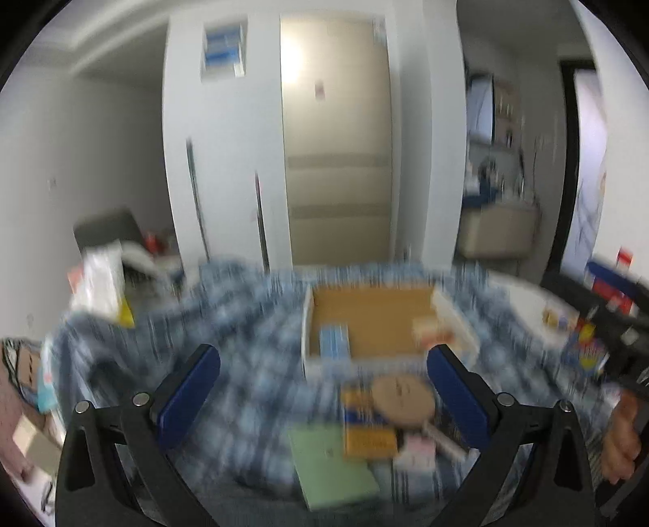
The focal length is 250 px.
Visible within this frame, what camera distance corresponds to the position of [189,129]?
133.3cm

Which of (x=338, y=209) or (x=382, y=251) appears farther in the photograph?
(x=382, y=251)

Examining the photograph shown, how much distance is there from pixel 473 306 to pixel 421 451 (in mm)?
316

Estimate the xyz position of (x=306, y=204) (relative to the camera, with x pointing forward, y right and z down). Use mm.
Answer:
(1177, -85, -332)

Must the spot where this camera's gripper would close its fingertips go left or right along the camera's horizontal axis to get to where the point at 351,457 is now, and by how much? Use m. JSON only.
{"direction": "right", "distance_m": 0.027}

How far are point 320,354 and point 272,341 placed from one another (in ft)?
0.300

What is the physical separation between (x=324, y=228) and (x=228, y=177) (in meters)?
0.834

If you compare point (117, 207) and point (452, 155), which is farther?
point (117, 207)

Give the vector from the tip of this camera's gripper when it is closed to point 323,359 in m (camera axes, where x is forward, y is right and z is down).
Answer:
(0.174, -0.001, 0.075)

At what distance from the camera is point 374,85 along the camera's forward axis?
91.6 centimetres

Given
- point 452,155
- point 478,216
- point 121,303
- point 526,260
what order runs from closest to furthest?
point 121,303
point 452,155
point 478,216
point 526,260

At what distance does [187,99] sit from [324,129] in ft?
3.676

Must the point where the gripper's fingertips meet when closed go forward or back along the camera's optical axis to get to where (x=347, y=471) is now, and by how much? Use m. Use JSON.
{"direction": "forward", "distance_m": 0.050}

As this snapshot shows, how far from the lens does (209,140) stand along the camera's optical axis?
4.567 feet

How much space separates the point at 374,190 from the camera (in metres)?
1.163

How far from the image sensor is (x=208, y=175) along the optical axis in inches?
59.27

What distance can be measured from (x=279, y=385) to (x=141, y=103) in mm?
3837

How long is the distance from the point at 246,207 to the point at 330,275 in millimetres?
1305

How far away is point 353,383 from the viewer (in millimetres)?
295

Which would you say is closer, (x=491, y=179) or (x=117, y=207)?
(x=491, y=179)

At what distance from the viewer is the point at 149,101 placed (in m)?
2.172

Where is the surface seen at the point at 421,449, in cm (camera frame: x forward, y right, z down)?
(18.3, 9.4, 17.1)

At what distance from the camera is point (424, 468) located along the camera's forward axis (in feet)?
0.554

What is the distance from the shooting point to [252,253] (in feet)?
5.893

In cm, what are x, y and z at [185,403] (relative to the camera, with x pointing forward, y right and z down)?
(7.0, -5.0, 4.6)

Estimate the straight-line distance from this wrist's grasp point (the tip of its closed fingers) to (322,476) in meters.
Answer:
0.156

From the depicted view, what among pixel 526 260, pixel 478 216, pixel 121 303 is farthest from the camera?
pixel 526 260
